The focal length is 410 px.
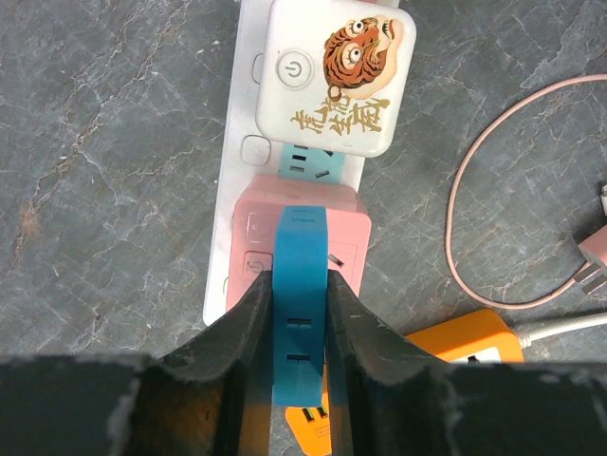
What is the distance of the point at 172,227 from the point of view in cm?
26.8

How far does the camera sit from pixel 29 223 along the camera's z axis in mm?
269

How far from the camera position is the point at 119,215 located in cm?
26.6

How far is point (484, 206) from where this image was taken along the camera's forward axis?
26.1 cm

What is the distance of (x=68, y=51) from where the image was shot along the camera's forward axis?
23.9cm

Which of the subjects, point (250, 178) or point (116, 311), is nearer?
point (250, 178)

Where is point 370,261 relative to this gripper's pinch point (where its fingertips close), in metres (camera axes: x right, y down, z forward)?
(0.046, 0.003, 0.124)

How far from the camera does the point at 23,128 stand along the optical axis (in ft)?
0.82

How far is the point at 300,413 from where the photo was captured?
0.27 m

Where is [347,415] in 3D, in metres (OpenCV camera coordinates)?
(0.008, 0.033, 0.072)

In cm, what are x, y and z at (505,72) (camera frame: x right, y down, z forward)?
(11.8, -9.1, 23.9)

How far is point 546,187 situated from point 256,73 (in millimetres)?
192

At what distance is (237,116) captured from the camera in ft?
0.72

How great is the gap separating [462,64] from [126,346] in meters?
0.29

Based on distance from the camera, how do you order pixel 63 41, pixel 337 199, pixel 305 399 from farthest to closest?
pixel 63 41, pixel 337 199, pixel 305 399

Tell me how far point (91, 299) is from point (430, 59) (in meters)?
0.27

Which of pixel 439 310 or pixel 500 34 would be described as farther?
pixel 439 310

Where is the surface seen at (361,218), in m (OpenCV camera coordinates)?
(0.025, -0.004, 0.173)

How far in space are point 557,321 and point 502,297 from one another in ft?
0.15

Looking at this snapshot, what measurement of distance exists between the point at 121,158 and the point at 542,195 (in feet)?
0.88

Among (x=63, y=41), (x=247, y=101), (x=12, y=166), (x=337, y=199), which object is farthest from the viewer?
(x=12, y=166)

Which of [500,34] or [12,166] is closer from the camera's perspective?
[500,34]

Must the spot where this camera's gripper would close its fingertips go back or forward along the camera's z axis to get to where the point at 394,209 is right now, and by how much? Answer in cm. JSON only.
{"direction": "forward", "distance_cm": 11.4}

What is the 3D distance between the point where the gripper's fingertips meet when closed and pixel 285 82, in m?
0.08

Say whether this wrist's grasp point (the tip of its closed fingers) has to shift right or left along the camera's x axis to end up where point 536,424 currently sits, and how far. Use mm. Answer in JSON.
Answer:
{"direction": "right", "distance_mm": 19}

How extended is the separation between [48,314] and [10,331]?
3.3 centimetres

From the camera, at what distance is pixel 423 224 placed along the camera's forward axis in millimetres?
265
